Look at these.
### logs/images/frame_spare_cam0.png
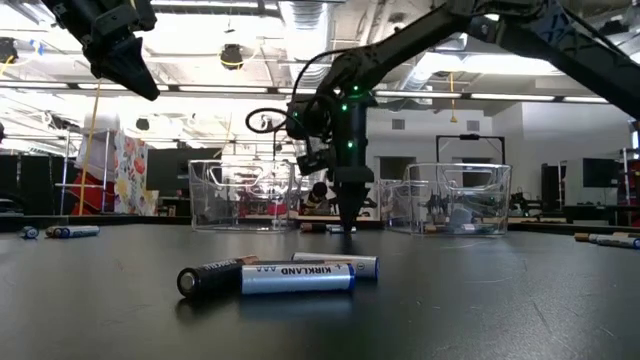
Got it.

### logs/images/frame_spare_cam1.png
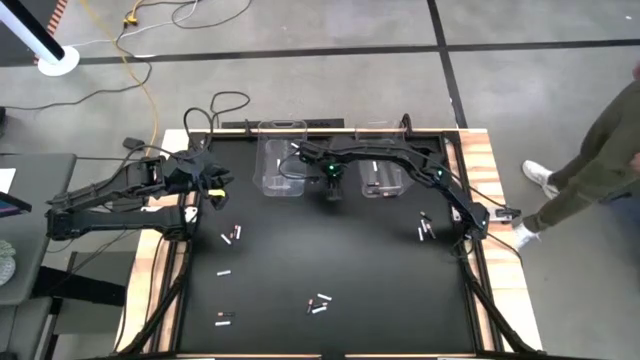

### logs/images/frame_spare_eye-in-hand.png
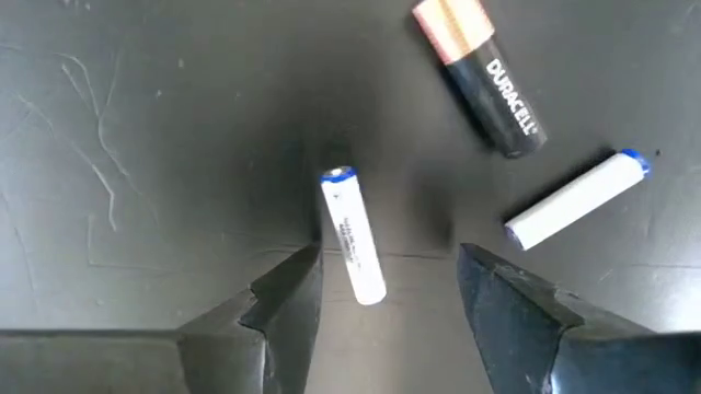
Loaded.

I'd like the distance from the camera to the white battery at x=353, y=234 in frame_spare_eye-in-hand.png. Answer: Estimated at 10.5 cm.
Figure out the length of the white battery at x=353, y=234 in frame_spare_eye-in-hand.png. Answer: 4.5 cm, roughly.
